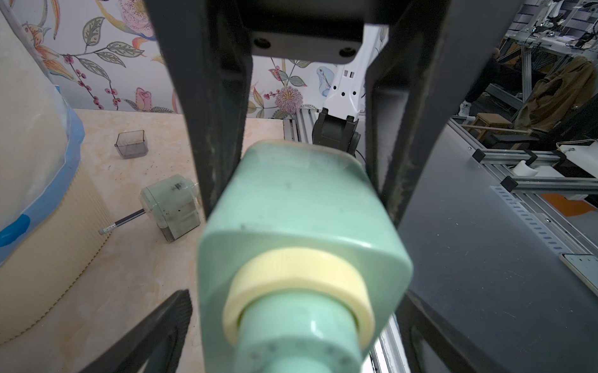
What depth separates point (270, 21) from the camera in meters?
0.08

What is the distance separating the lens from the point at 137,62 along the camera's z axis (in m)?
0.59

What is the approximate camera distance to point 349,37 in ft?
0.27

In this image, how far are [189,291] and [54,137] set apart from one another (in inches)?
9.20

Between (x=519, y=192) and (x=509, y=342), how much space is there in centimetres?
39.7

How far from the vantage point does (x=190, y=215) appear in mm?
345

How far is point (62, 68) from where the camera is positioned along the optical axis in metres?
0.58

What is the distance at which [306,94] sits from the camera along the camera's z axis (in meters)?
0.70

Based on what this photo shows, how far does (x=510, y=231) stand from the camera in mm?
457

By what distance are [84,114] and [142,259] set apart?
0.50m

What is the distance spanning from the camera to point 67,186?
9.67 inches

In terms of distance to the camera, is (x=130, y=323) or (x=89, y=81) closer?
(x=130, y=323)

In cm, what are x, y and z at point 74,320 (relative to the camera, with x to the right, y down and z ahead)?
(-28.2, 15.7, 26.4)

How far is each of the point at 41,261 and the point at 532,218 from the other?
2.825ft

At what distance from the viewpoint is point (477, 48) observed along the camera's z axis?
1.91 inches

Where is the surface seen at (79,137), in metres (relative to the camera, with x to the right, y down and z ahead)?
(-0.285, -0.060, 0.269)

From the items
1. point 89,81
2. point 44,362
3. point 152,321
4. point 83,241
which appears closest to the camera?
point 152,321

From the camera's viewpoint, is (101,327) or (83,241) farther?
(83,241)

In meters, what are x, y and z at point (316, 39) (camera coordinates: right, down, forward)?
(0.007, -0.055, 0.084)

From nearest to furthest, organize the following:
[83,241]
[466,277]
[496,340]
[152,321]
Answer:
[152,321]
[83,241]
[496,340]
[466,277]

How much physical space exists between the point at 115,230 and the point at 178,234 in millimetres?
109

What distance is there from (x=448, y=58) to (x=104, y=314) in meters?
0.41

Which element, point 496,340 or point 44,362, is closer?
point 44,362
